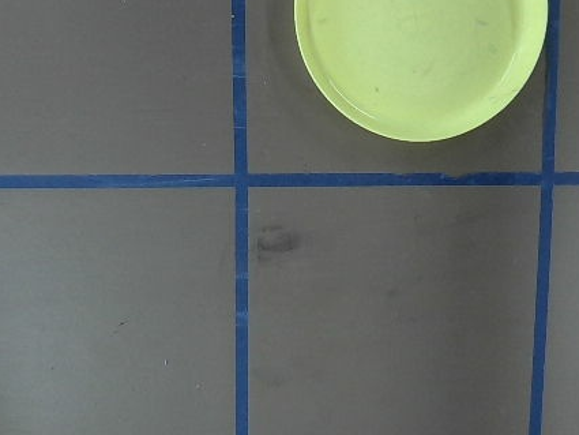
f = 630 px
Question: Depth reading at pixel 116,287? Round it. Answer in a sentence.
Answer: The distance from the camera to pixel 116,287 comes out to 48 cm.

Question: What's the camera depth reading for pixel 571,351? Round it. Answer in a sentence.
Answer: The estimated depth of pixel 571,351 from the camera is 51 cm.

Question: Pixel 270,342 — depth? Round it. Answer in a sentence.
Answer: Relative to the camera, pixel 270,342 sits at a depth of 49 cm.

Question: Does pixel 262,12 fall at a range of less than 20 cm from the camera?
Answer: No.

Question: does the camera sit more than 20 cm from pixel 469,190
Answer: Yes.

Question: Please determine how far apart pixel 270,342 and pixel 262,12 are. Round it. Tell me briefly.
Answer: Straight-line distance, pixel 270,342 to pixel 262,12: 25 cm.

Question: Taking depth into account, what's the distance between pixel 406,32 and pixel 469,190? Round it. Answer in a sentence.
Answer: The distance separating pixel 406,32 and pixel 469,190 is roughly 13 cm.

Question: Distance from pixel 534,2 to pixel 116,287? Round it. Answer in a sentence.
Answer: The distance separating pixel 116,287 and pixel 534,2 is roughly 38 cm.

